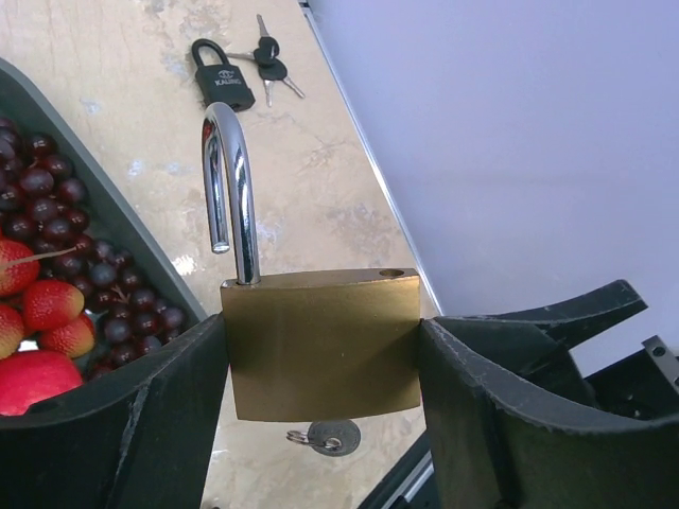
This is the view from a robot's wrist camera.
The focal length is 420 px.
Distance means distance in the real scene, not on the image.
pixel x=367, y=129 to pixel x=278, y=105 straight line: 17.9 centimetres.
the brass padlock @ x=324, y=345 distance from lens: 13.7 centimetres.
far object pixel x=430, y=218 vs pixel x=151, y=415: Pixel x=430, y=218.
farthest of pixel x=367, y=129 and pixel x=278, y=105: Pixel x=367, y=129.
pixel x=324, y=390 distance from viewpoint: 14.1 centimetres.
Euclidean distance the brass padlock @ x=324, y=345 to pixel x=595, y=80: 47.0 centimetres.
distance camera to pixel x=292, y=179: 52.9 centimetres.
